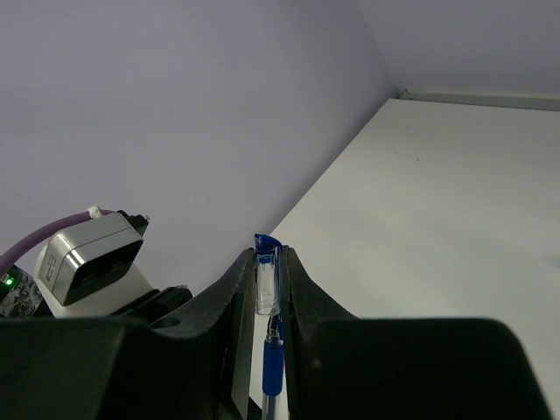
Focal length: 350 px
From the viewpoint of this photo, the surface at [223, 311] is 0.081 meters away.
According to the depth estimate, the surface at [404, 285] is 0.472 meters from the camera.
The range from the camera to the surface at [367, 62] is 0.732 meters.
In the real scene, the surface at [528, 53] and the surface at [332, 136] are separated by 0.358 meters, point to point.
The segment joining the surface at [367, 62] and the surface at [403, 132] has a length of 0.183 meters.
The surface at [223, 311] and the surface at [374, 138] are 0.687 meters apart.
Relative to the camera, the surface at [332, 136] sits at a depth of 0.748 meters.
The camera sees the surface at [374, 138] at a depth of 0.713 meters.
